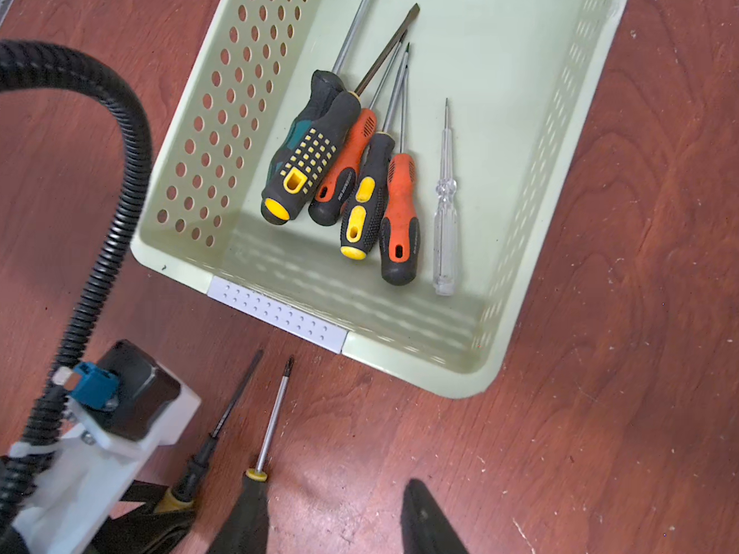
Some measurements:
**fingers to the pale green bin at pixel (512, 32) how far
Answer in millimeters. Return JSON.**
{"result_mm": 301}

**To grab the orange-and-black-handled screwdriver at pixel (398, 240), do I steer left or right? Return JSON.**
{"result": "right"}

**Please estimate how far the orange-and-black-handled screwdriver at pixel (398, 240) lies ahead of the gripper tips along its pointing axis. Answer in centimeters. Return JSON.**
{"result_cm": 16.2}

